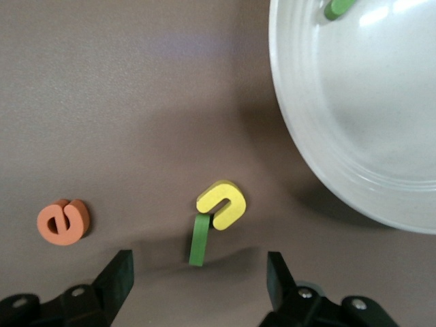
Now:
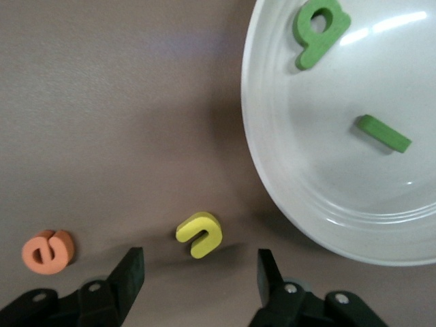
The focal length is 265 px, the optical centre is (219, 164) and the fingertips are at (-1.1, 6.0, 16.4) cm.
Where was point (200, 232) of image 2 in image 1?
[223, 202]
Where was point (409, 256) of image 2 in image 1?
out of view
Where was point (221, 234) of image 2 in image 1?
[244, 202]
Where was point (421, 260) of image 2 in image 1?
out of view
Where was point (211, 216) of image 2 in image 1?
[233, 183]
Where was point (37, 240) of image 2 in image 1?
[52, 208]
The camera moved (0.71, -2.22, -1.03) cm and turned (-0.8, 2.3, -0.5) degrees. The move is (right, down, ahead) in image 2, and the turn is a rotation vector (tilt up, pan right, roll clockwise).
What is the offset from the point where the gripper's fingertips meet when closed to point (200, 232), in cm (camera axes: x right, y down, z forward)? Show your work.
In image 1: (223, 202)
Lens distortion: small
Corrected for the turn = (223, 202) rotated by (0.8, -2.3, 0.5) degrees = (212, 198)
Parallax in y = 198 - 232 = -34 px
Pixels from centre = 198 - 164 = 34 px
Depth = (focal length * move down - pixels from centre * move ahead) / parallax = (265 * (-2.22) - 34 * (-1.03)) / (-34) = (-588.3 - (-35.02)) / (-34) = -553.28 / (-34) = 16.3 cm
Right of the camera = (x - centre x) * depth / focal length = (200 - 219) * 16.3 / 265 = -1.2 cm
Down from the camera = (y - centre y) * depth / focal length = (232 - 164) * 16.3 / 265 = 4.2 cm
From the fingertips = (right, down, depth) - fingertips = (-1.2, 4.2, 16.3) - (-1.1, 6.0, 16.4) = (-0.1, -1.8, -0.1) cm
Would the fingertips close on that exact spot? maybe
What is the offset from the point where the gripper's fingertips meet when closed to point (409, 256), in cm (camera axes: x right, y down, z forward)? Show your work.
In image 1: out of view, so can't triangulate
Estimated depth ≈ 15.1 cm
Right of the camera ≈ 11.0 cm
Down from the camera ≈ 5.3 cm
From the fingertips = (right, down, depth) - fingertips = (11.0, 5.3, 15.1) - (-1.1, 6.0, 16.4) = (12.1, -0.7, -1.3) cm
Would the fingertips close on that exact spot? no
